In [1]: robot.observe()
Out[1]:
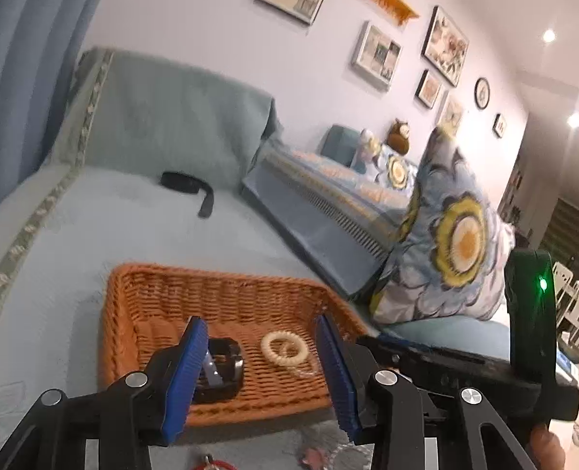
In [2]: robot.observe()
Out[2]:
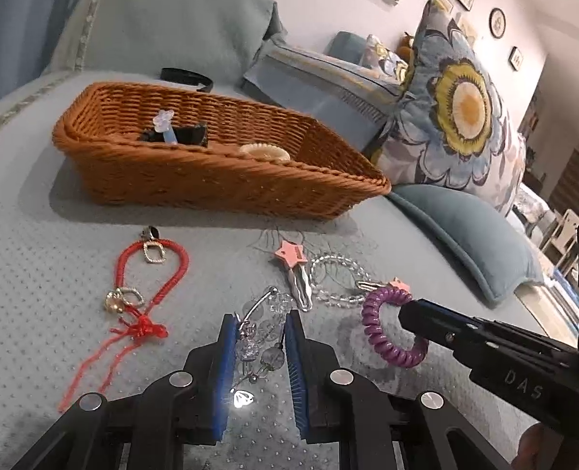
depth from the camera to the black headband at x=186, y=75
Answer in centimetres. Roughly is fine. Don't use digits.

Eighty-five centimetres

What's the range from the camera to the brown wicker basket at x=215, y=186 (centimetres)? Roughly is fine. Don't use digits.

Twenty-one centimetres

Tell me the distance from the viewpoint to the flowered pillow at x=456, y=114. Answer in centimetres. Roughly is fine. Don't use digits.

Forty-three centimetres

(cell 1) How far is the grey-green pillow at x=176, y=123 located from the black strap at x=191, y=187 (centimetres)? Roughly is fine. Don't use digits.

Twenty-seven centimetres

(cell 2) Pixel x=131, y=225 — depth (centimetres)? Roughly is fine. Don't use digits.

Nineteen centimetres

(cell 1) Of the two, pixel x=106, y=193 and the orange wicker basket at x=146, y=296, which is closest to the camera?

The orange wicker basket at x=146, y=296

